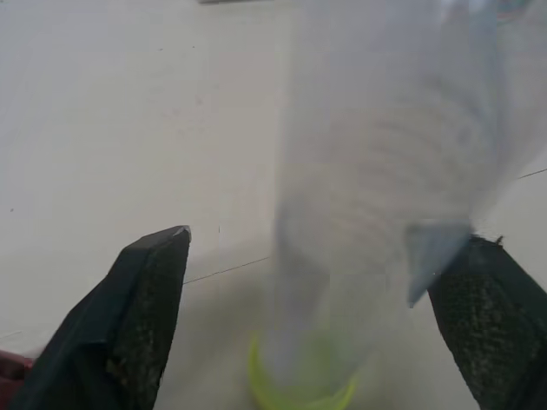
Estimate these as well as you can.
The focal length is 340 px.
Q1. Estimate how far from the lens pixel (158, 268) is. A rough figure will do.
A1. 0.08 metres

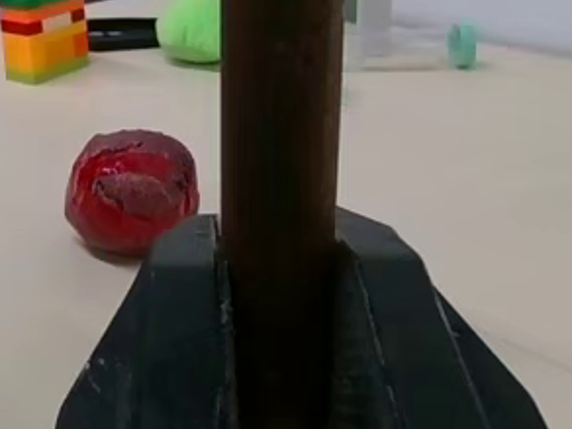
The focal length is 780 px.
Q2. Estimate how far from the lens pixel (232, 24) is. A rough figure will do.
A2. 0.08 metres

